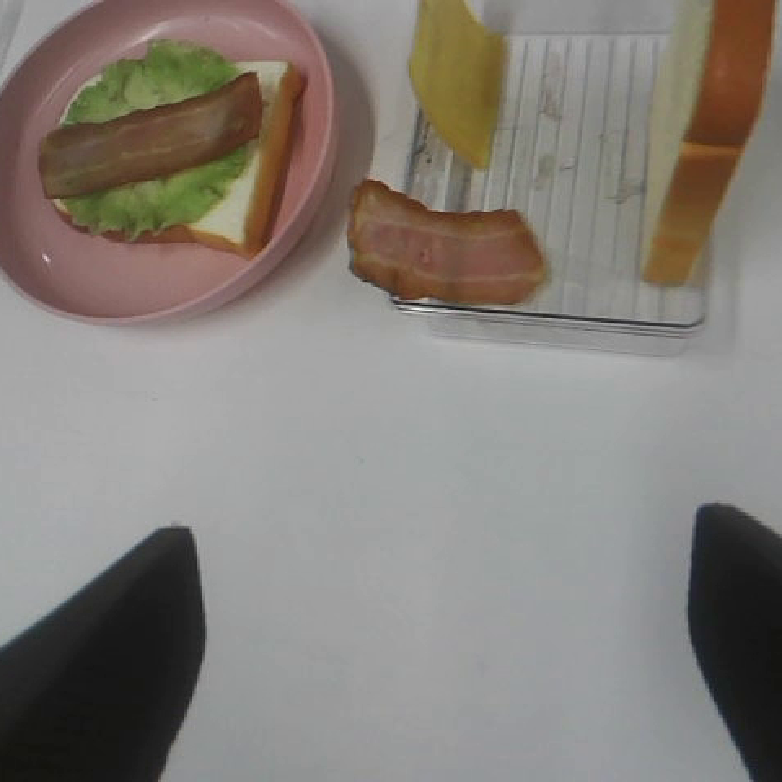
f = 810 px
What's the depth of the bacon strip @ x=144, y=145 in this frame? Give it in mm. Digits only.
422

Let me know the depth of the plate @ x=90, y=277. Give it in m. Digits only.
0.432

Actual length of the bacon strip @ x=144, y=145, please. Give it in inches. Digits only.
4.9

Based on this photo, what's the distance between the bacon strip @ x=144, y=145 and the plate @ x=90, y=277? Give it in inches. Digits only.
2.9

